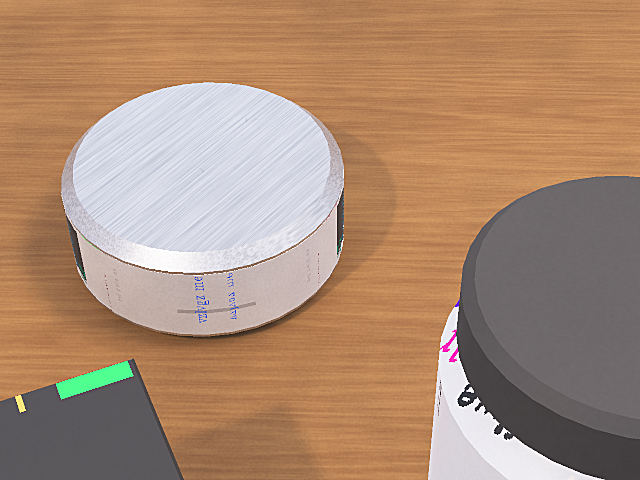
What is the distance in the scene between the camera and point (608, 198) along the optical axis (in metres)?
0.206

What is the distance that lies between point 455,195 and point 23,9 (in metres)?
0.197

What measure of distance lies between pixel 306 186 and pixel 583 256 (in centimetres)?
17.2

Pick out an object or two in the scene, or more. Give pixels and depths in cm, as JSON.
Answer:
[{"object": "can", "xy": [205, 208], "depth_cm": 35.5}]

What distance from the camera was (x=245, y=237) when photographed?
1.136 feet

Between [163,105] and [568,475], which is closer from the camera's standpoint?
[568,475]

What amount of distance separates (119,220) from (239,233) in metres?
0.035

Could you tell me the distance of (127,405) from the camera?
271 millimetres

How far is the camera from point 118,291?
358mm

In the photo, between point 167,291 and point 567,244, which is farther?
point 167,291

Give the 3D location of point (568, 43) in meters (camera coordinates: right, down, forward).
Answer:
(0.094, -0.075, 0.470)

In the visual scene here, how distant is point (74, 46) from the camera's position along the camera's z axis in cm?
47.1

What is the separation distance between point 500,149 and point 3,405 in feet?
0.703

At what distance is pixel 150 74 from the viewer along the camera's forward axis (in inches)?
18.05

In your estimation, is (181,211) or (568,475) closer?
(568,475)

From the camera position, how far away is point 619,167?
41.9 centimetres

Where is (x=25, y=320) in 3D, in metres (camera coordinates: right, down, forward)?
(-0.089, 0.024, 0.372)

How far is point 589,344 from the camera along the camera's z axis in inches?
7.22
